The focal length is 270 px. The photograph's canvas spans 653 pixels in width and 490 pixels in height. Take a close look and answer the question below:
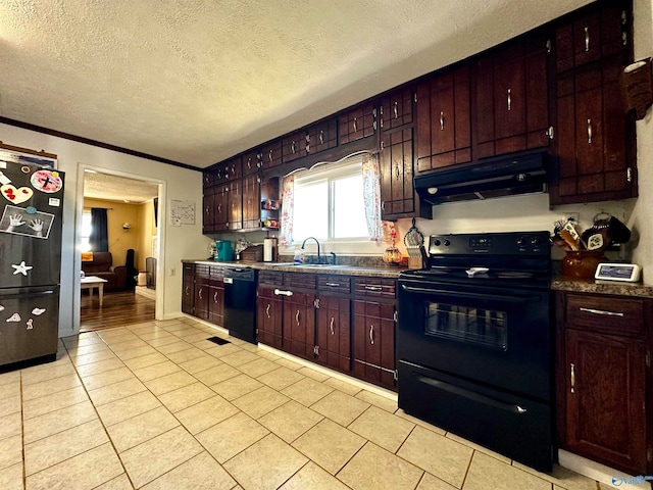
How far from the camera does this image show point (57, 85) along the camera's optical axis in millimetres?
2477

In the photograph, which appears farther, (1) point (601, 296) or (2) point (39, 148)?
(2) point (39, 148)

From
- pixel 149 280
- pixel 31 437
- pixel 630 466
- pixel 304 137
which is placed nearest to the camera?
pixel 630 466

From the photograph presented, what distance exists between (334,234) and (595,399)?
2.51 metres

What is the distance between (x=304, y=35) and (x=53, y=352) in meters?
3.70

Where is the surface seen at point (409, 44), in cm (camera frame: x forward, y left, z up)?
(193, -59, 143)

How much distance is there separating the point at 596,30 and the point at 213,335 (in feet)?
14.6

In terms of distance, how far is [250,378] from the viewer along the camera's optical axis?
2.39 metres

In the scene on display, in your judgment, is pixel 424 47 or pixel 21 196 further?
pixel 21 196

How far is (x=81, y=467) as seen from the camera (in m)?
1.39

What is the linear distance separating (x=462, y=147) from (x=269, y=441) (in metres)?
2.39

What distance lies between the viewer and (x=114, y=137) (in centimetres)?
362

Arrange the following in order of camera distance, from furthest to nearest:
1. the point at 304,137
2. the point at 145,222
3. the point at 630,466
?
the point at 145,222, the point at 304,137, the point at 630,466

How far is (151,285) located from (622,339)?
8212 mm

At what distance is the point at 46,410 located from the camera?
6.14 ft

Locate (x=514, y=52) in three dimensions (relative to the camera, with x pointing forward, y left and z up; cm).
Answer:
(189, -131, 134)

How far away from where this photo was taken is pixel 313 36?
1.87 metres

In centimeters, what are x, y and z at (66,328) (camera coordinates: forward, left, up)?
(348, 334, -107)

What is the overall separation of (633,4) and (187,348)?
445cm

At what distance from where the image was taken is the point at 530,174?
1.73m

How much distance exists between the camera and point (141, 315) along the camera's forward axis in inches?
181

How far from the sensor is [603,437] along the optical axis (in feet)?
4.31

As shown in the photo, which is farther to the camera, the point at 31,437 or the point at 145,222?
the point at 145,222
